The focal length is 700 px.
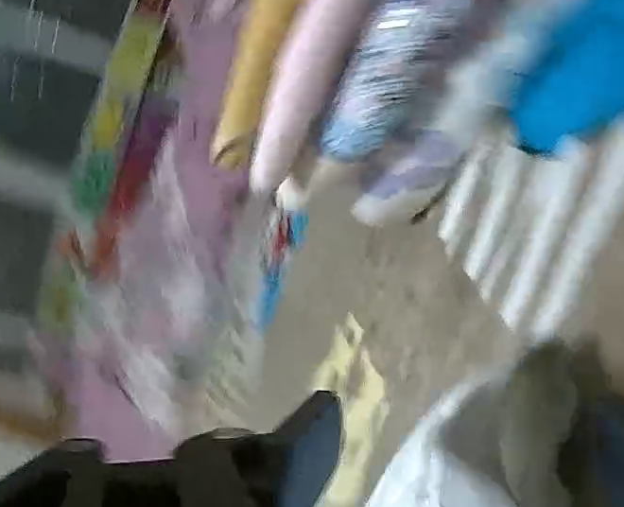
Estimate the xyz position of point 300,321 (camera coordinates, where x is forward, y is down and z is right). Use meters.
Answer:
(0.555, 0.053, -0.010)

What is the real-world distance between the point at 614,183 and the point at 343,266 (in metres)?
0.297

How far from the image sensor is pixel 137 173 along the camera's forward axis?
1.756 m

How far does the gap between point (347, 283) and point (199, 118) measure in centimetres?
117.9

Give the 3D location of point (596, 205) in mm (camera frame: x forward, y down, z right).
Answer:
(188, -14, 80)

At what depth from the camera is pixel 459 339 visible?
0.254m

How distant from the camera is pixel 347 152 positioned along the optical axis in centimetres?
26.6

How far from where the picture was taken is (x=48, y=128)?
1.732 metres

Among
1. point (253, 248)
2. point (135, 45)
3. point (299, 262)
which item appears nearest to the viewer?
point (299, 262)

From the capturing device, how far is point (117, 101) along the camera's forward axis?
169.3cm

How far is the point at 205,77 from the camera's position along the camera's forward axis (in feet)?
5.071

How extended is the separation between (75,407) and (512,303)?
6.317ft

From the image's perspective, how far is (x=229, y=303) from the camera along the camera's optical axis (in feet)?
3.870

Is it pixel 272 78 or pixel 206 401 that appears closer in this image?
pixel 272 78

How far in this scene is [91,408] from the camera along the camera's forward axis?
1.782 m

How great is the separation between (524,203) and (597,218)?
0.049 metres

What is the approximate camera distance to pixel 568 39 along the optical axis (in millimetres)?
224

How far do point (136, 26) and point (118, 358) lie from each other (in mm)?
799

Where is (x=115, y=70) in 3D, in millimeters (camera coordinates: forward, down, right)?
(1667, -441, -500)

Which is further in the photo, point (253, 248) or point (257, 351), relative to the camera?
point (253, 248)

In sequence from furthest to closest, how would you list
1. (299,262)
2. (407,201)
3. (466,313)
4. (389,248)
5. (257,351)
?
(257,351)
(299,262)
(389,248)
(407,201)
(466,313)

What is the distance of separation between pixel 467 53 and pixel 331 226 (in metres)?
0.326

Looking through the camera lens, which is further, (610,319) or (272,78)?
(272,78)
